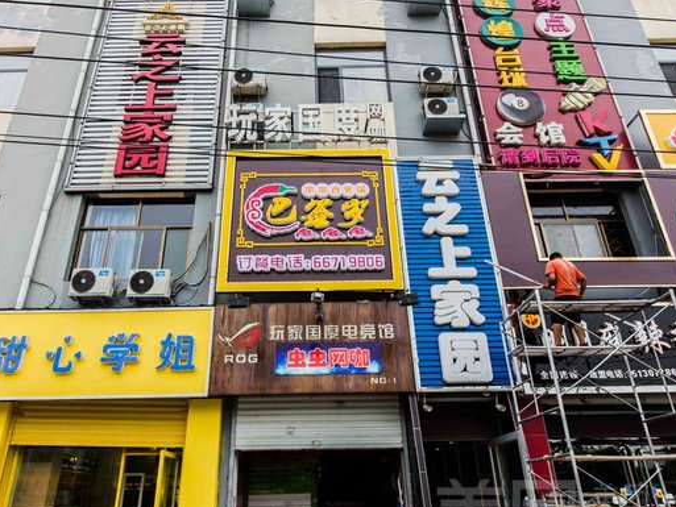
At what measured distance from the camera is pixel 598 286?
31.0ft

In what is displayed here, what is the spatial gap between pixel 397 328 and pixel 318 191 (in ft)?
10.6

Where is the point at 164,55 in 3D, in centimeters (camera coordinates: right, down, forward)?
(-437, -494, 1134)

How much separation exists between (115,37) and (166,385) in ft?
29.3

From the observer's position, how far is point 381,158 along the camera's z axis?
10.3m

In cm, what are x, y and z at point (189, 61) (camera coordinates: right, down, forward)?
(-373, -480, 1137)

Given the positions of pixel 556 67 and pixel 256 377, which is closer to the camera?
pixel 256 377

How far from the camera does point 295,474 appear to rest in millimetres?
10219

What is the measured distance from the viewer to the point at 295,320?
8662 millimetres

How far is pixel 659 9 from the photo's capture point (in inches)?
533

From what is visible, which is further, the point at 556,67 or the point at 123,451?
the point at 556,67

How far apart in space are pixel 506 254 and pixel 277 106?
19.7 ft

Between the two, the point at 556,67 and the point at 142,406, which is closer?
the point at 142,406

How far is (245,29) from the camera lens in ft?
39.9

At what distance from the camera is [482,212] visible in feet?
32.8

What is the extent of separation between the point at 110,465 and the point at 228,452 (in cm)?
226

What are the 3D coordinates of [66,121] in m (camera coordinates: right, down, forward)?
(-6.34, -3.07, 10.39)

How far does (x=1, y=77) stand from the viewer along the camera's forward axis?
440 inches

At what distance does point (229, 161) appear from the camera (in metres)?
9.93

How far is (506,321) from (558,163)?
153 inches

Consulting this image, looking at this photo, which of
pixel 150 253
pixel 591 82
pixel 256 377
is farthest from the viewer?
pixel 591 82

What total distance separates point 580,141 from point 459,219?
11.2ft

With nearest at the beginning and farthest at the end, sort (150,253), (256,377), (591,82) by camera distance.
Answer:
(256,377)
(150,253)
(591,82)
